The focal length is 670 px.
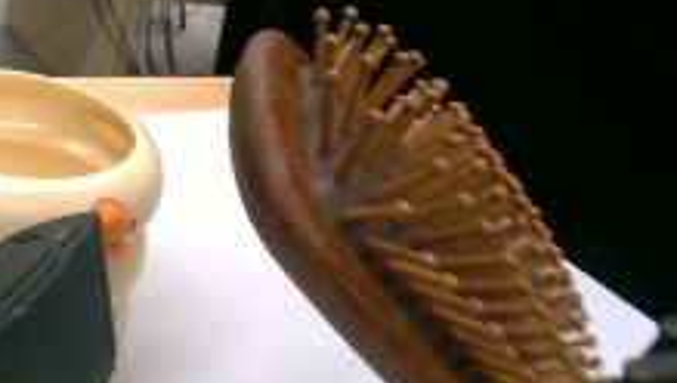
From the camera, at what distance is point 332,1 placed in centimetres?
154.3

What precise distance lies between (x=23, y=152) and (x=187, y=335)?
11.0cm

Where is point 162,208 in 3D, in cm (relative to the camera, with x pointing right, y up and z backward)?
(-10.4, -1.0, -39.8)

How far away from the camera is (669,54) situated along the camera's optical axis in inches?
46.38

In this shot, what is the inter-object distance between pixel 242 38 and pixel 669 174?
940 mm

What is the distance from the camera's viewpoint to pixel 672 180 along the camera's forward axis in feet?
3.962

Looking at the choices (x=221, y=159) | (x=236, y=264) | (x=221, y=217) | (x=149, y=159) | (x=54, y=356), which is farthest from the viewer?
(x=221, y=159)

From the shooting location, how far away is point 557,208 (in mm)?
1387

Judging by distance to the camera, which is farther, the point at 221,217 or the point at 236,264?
the point at 221,217

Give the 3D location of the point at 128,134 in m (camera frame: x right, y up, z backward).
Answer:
(-0.081, 0.022, -0.258)

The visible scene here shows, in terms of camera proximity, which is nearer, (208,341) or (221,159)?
(208,341)

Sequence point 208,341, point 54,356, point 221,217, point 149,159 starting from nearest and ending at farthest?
point 54,356 < point 149,159 < point 208,341 < point 221,217

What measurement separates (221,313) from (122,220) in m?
0.126

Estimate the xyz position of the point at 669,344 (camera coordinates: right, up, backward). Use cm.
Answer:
(11.0, -5.1, -22.1)

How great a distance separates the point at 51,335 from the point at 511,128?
143.4cm

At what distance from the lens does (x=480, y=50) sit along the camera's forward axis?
1.472 m

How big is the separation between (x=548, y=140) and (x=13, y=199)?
4.259 feet

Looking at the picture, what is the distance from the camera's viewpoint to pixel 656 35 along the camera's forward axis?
46.89 inches

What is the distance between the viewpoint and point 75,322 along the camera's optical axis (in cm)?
8.3

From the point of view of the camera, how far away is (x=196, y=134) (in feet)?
1.623

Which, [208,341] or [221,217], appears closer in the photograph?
[208,341]

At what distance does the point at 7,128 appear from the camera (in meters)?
0.271
